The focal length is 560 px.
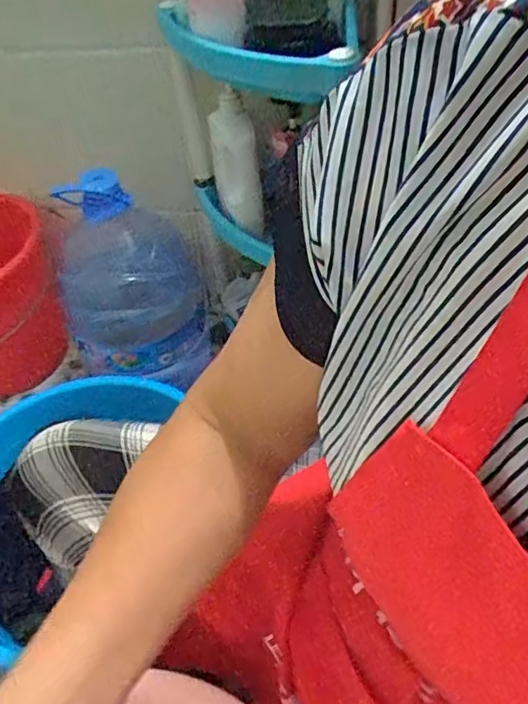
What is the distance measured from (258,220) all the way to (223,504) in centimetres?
74.9

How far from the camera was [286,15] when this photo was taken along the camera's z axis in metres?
0.726

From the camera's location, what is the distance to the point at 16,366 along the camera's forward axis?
1.129 metres

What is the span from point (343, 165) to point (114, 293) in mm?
749

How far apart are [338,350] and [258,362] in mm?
81

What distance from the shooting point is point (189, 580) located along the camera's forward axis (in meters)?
0.328

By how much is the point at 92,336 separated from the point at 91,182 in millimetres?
261

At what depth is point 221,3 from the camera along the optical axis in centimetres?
78.9

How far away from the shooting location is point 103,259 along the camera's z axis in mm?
898

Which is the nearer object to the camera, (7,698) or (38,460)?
(7,698)

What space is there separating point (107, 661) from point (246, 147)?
30.90 inches

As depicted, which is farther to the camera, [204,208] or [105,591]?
[204,208]

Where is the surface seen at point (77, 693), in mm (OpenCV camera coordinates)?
(-95, 173, 286)

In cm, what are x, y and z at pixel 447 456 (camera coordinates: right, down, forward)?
(7.4, 4.2, 22.6)

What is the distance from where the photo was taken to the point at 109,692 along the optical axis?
298 mm

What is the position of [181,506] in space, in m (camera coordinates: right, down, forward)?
(-0.049, 0.092, 0.336)

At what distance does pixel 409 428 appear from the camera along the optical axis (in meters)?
0.241

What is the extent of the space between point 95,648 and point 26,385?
39.17 inches

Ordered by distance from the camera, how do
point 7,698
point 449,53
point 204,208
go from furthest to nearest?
point 204,208 → point 7,698 → point 449,53

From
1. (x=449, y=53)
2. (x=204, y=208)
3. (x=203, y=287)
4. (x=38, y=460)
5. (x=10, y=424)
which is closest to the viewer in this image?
(x=449, y=53)

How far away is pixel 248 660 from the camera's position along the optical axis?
0.501 metres

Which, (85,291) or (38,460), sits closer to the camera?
(38,460)

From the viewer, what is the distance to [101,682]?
0.295 metres
